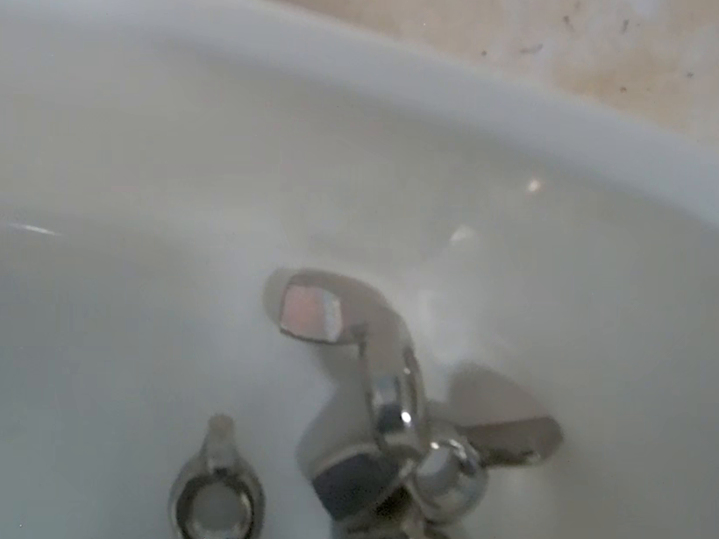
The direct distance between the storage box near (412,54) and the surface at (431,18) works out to 8 mm.
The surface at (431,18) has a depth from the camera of 118 mm.
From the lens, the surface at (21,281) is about 96 mm away.
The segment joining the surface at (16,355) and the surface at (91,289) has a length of 17 mm.
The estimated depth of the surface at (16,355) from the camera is 95 mm.
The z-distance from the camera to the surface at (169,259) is 103 mm.
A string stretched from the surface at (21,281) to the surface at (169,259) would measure 27 mm.
